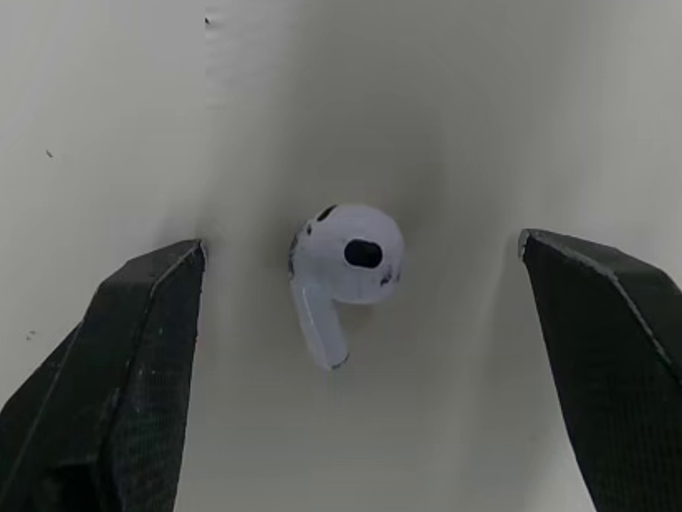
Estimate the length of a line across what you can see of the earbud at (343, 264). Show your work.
True span ~ 2.2 cm
Endpoints: (301, 326), (380, 211)
Span in the image = sqrt((380 - 301)**2 + (326 - 211)**2) = 140 px
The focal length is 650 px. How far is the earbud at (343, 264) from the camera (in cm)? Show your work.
Depth = focal length * true span / span in the image = 650 * 2.2 / 140 = 10.2 cm
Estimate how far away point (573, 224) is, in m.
0.105
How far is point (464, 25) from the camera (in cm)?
9.4
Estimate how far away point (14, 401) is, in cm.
6.5
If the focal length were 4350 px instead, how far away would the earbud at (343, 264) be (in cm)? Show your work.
Depth = focal length * true span / span in the image = 4350 * 2.2 / 140 = 68.4 cm
